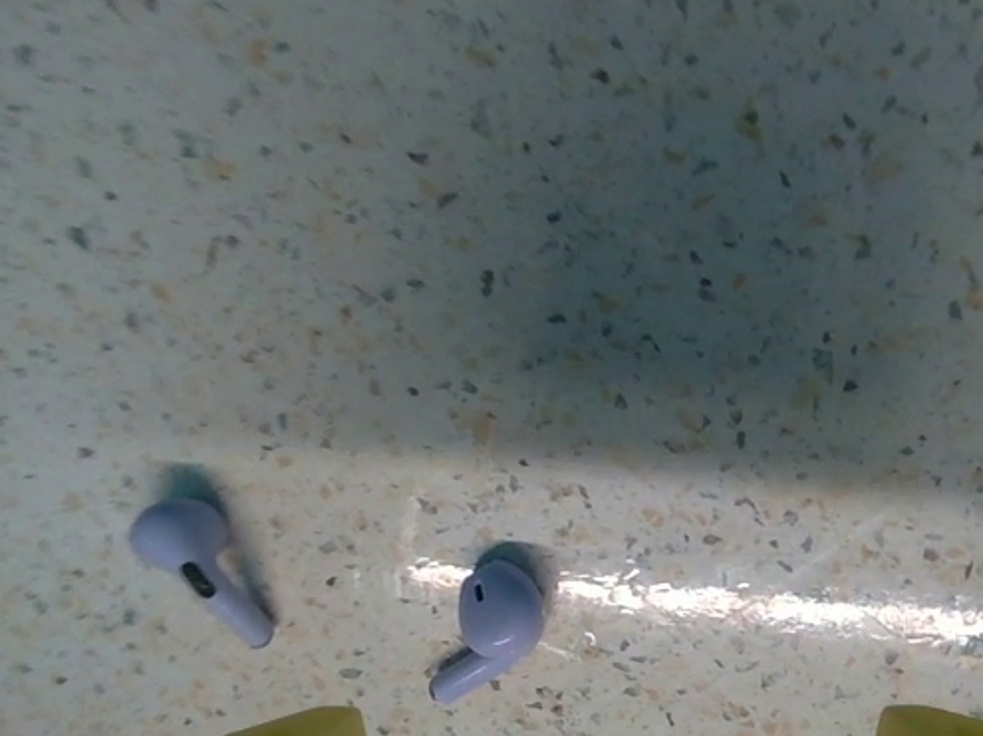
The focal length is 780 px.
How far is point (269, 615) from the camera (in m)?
0.15
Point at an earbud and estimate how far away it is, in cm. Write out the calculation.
Pixel: (501, 604)
Edges: (461, 627), (531, 650)
Span in the image = √((531 - 461)² + (650 - 627)²) = 74 px
True span ≈ 1.3 cm
Distance = focal length × true span / span in the image = 780 × 1.3 / 74 = 13.7 cm
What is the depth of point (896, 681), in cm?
13.8
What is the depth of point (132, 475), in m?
0.15
